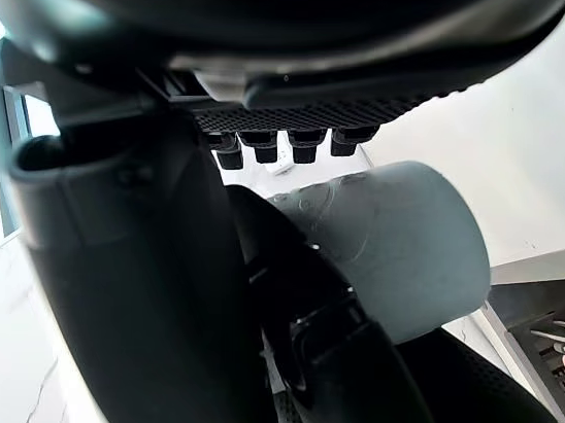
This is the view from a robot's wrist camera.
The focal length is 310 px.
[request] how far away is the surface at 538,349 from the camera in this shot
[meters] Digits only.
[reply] 0.404
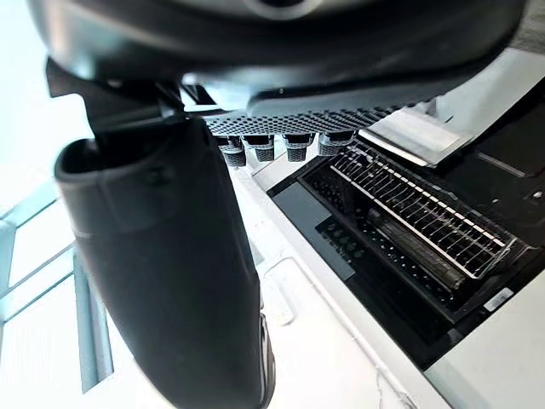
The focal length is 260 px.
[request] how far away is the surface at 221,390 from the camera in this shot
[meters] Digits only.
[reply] 0.067
